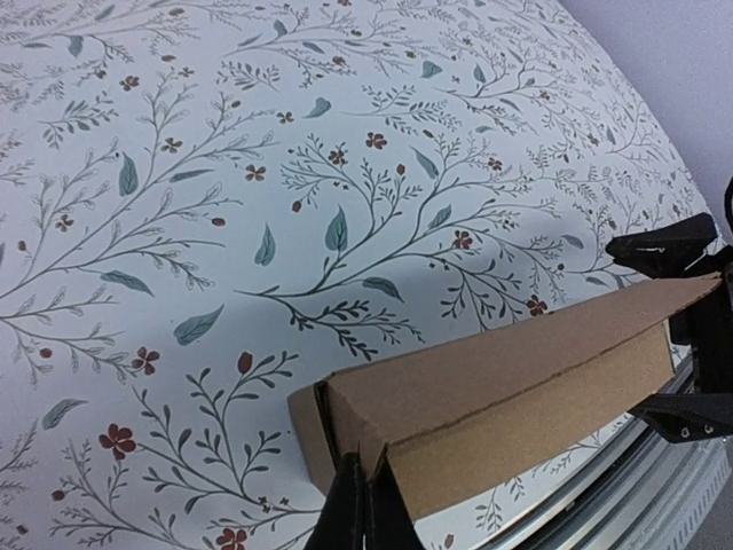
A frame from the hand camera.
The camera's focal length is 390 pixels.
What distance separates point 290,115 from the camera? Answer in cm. Approx. 26.6 cm.
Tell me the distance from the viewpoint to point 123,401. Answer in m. Approx. 0.169 m.
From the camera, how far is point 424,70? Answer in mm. Approx. 331 mm.
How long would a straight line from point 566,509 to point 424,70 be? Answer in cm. Approx. 38.7 cm.
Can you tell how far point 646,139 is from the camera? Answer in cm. Approx. 44.0 cm.
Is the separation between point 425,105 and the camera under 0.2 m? No.
